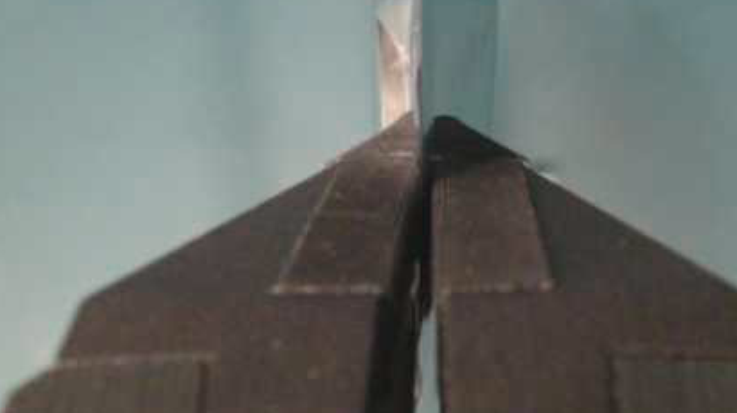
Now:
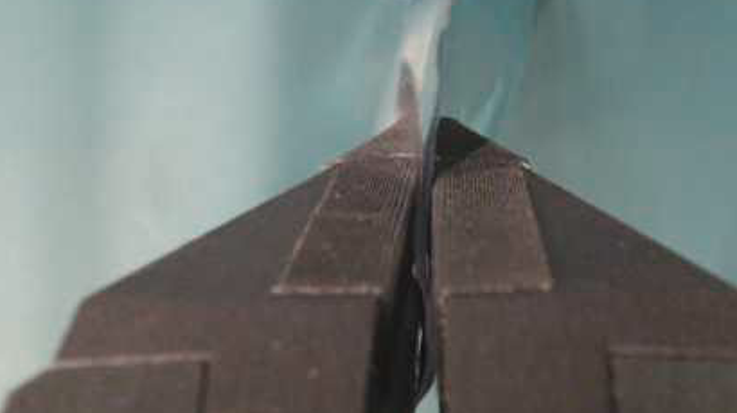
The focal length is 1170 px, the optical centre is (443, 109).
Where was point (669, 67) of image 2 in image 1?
out of view
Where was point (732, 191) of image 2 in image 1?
out of view
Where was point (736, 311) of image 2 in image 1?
on the gripper
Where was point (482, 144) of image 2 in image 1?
on the gripper
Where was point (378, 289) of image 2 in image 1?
on the gripper
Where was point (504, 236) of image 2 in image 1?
on the gripper
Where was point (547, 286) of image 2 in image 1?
on the gripper
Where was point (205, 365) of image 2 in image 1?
on the gripper
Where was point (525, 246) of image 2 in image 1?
on the gripper
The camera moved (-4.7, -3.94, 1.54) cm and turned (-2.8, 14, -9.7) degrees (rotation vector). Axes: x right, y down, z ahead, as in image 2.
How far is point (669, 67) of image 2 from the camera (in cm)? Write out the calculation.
In image 1: out of view, so can't triangulate
Depth ≈ 31.2 cm
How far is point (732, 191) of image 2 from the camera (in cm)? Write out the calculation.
In image 1: out of view, so can't triangulate
Depth ≈ 32.7 cm
